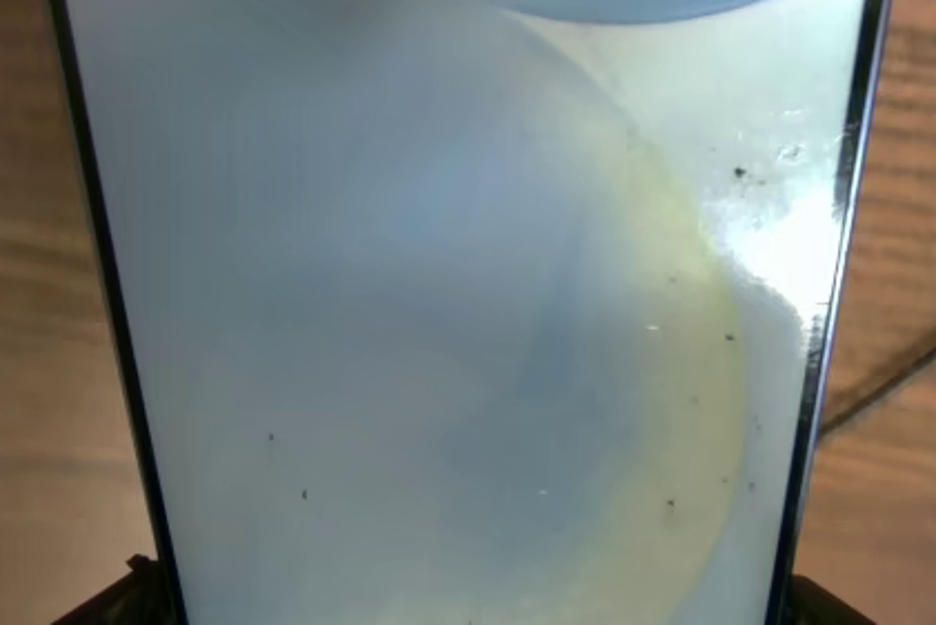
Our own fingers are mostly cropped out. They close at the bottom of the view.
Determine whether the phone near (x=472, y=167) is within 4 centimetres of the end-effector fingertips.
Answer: No
